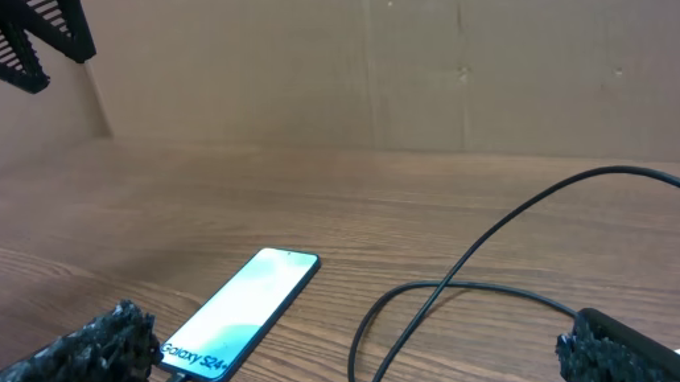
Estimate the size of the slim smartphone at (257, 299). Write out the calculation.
Real size ≈ 15.4 cm
Edge pixels: (185, 372), (305, 252)
Apparent size = √((305 − 185)² + (372 − 252)²) = 170 px
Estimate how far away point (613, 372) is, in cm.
7.8
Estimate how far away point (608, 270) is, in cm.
37.2
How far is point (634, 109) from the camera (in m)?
0.529
